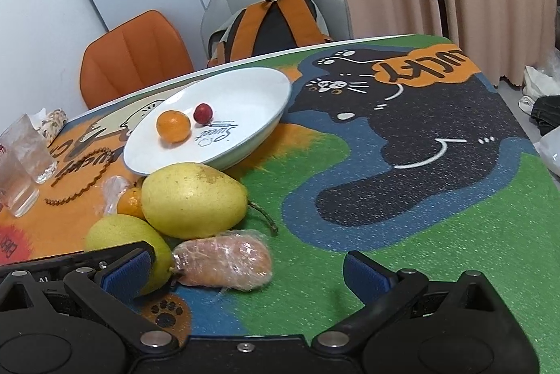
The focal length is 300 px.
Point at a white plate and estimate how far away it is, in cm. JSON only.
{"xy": [247, 99], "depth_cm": 37.1}
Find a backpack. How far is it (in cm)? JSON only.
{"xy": [287, 22], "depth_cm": 69.0}
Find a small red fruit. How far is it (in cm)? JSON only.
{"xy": [201, 115], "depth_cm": 36.4}
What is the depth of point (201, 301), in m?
0.20
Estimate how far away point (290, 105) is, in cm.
35.1
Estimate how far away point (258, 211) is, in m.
0.24
